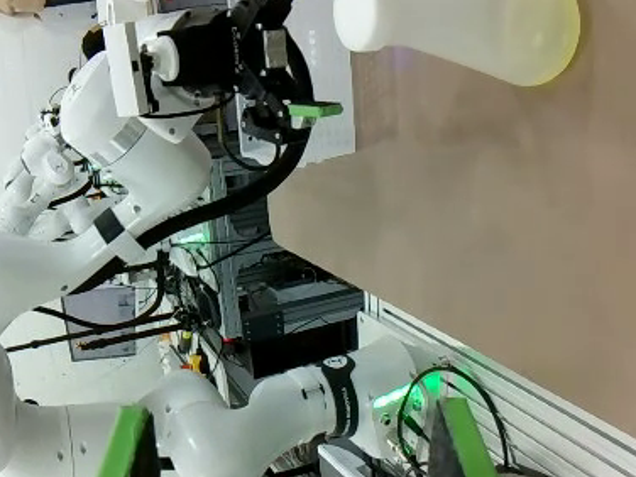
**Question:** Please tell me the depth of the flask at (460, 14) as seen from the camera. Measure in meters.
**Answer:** 0.364

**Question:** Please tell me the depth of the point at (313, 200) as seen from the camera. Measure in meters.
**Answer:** 0.849

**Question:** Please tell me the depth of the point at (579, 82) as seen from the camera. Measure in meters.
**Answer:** 0.420

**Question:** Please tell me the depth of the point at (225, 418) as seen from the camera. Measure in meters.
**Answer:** 0.777

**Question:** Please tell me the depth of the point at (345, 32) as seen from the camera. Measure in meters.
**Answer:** 0.380

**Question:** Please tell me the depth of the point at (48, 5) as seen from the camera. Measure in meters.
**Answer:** 3.825

